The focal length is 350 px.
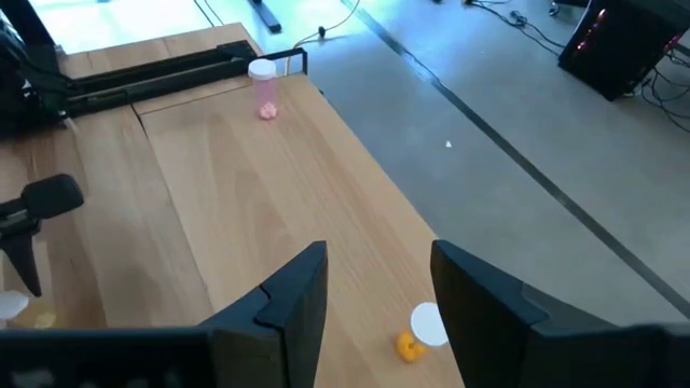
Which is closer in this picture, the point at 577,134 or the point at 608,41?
the point at 577,134

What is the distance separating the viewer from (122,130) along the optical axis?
1.795 ft

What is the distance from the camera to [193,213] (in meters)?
0.308

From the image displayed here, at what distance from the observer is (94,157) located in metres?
0.511

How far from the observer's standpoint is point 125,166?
508mm

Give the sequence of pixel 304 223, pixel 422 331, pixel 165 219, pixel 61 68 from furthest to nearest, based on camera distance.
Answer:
pixel 61 68, pixel 165 219, pixel 304 223, pixel 422 331

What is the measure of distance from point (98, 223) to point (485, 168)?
1623 millimetres

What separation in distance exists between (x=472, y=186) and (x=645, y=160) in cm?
106.6

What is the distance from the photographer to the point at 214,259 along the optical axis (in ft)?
0.933

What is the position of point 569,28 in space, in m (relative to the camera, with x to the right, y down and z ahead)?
(1.688, -1.285, 2.676)

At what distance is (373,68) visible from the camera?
6.953 feet

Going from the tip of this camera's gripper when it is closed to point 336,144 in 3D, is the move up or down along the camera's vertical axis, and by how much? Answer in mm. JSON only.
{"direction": "up", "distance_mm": 71}

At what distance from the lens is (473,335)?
7.8cm

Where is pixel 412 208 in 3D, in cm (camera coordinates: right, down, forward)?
(5.8, 1.3, 33.5)

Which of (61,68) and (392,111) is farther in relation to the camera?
(392,111)

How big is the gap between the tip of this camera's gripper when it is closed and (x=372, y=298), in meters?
0.182

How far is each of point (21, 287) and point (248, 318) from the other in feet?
1.619

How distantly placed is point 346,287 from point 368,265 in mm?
27

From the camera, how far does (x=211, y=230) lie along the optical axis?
0.300 meters

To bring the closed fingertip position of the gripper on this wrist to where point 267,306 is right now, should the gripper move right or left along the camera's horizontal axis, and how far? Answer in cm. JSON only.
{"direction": "left", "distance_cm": 2.6}

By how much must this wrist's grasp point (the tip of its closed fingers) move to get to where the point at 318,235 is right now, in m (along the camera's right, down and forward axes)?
(-0.040, 0.018, 0.199)

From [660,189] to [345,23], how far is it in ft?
6.841

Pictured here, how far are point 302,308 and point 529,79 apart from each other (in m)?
2.558

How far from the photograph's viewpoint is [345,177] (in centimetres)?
34.9

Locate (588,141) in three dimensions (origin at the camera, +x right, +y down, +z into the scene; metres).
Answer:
(1.311, -0.293, 1.921)

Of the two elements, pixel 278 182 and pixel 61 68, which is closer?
pixel 278 182

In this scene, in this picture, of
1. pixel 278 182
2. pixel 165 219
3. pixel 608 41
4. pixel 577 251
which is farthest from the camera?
pixel 608 41
